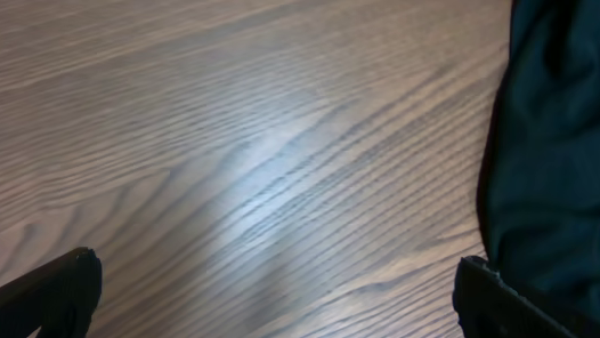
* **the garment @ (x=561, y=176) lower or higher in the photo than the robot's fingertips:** higher
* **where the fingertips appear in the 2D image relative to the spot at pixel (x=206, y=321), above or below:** above
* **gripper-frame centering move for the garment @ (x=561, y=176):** right by 22.4 cm; down by 8.3 cm
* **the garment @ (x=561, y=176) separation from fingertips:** 29.8 cm
